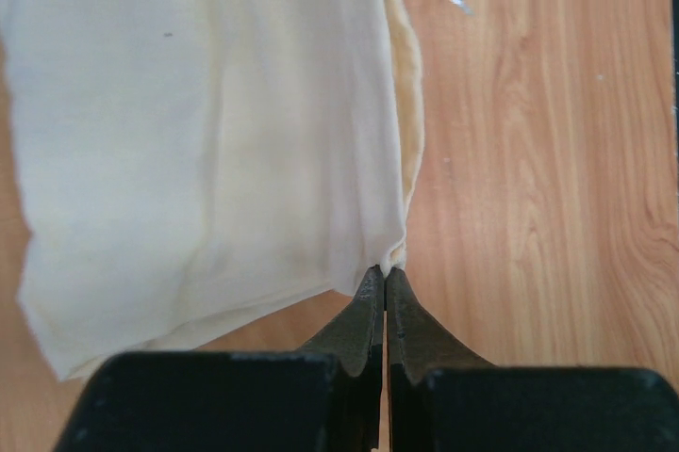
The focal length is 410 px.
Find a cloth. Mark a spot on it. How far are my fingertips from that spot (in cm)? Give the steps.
Where the fingertips would meet: pixel (386, 277), depth ~ 14.9 cm
Cloth: pixel (209, 160), depth ~ 17.8 cm
Ahead = object depth - fingertip depth = 17.8 - 14.9 = 2.9 cm
Right of the fingertips ~ -7.8 cm
Down from the fingertips ~ -4.8 cm
Total distance = sqrt(ahead**2 + right**2 + down**2) = sqrt(2.9**2 + (-7.8)**2 + (-4.8)**2) = 9.6 cm
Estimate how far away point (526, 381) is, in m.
0.034
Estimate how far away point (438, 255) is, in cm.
20.0
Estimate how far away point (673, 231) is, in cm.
21.2
